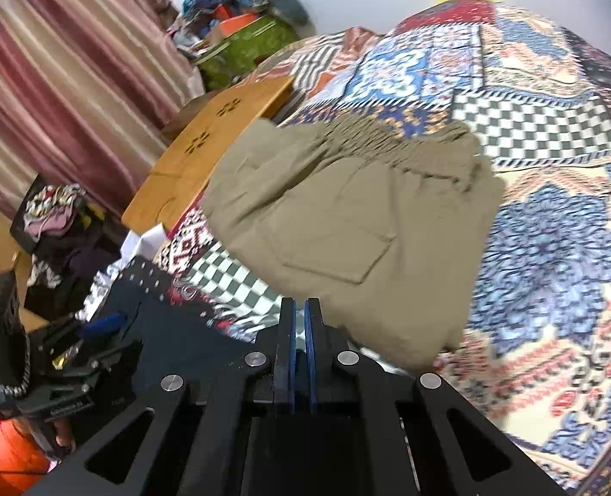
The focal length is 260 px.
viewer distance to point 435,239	0.170m
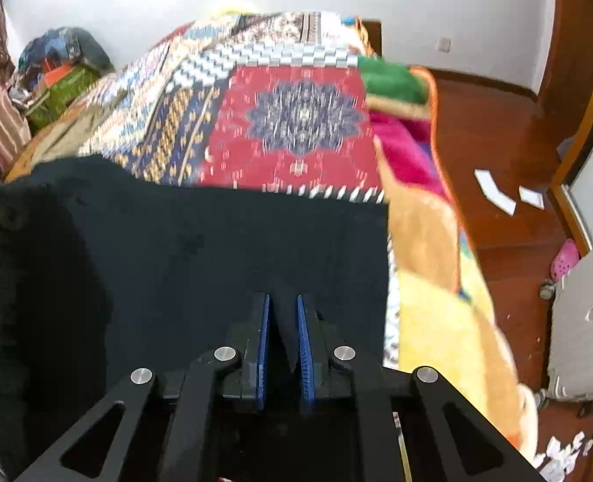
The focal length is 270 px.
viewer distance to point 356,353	0.076m
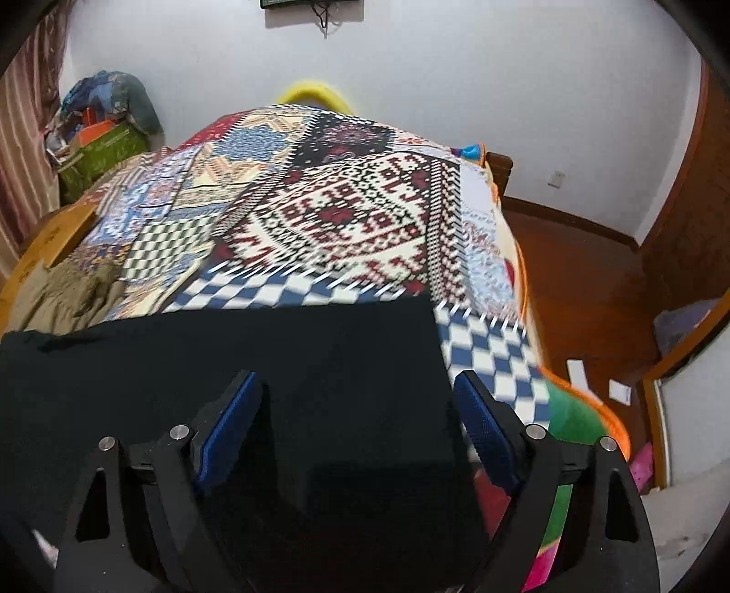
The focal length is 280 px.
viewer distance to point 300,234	0.259m
